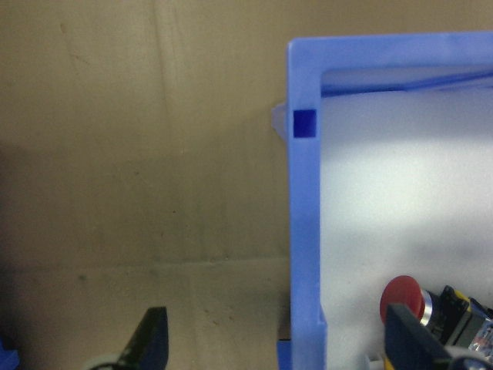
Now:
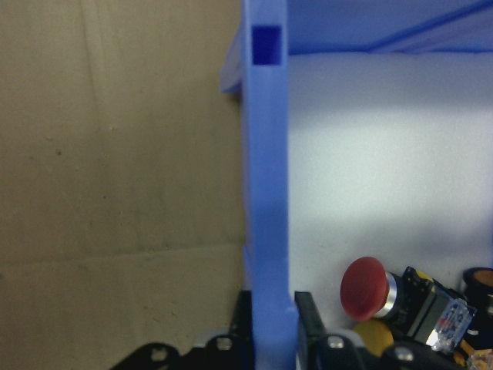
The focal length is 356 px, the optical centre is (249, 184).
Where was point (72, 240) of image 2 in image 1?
[145, 249]
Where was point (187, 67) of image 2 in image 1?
[249, 98]
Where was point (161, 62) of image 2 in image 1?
[227, 94]
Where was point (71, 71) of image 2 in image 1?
[149, 103]
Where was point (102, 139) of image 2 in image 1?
[174, 162]
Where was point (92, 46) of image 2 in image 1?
[167, 81]
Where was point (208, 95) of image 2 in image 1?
[267, 123]
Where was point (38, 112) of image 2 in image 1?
[121, 138]
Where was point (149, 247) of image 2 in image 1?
[211, 257]
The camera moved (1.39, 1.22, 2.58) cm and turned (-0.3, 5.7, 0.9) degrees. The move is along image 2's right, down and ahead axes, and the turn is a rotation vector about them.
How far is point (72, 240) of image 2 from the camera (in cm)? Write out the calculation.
Match in image 1: (145, 249)
Lens distortion: small
With the camera's turn undone = (145, 249) rotated by (0.3, -5.7, -0.9) degrees = (106, 251)
Disparity in x = 106 - 72 = 34 px
Pixels from centre = 106 - 249 = -143 px
Depth = (focal length × move right - pixels from centre × move ahead) / disparity = (356 × 1.39 - (-143) × 2.58) / 34 = (494.84 - (-368.94)) / 34 = 863.78 / 34 = 25.4 cm
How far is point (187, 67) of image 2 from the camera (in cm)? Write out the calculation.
Match in image 1: (249, 98)
Lens distortion: small
With the camera's turn undone = (249, 98) rotated by (0.3, -5.7, -0.9) degrees = (212, 96)
Disparity in y = 96 - 67 = 29 px
Pixels from centre = 96 - 184 = -88 px
Depth = (focal length × move down - pixels from centre × move ahead) / disparity = (356 × 1.22 - (-88) × 2.58) / 29 = (434.32 - (-227.04)) / 29 = 661.36 / 29 = 22.8 cm
